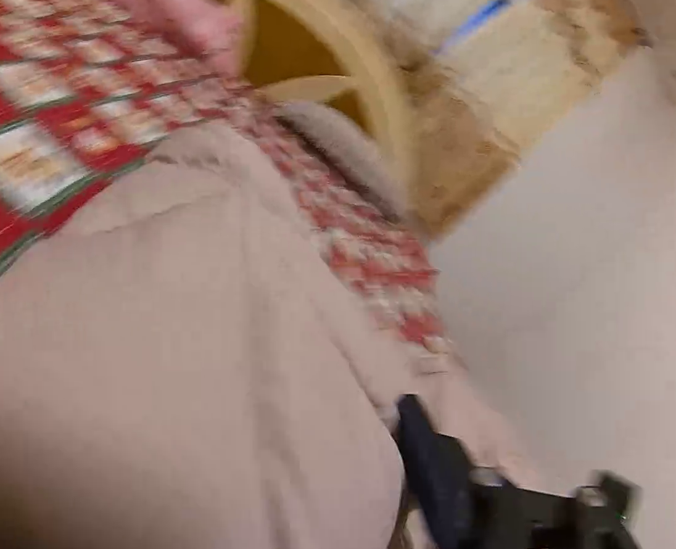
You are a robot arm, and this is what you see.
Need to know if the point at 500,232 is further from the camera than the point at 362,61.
yep
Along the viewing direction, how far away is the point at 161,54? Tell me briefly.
Looks like 0.71 meters.
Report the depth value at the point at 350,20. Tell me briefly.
The depth is 1.28 meters.
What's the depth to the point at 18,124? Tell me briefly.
It's roughly 0.19 meters from the lens.
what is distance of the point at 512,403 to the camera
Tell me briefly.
It's roughly 1.47 meters from the lens.
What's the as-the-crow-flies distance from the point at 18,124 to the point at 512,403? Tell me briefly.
Roughly 1.75 meters in a straight line.
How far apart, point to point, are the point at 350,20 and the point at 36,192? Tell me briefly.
Just about 1.49 meters.
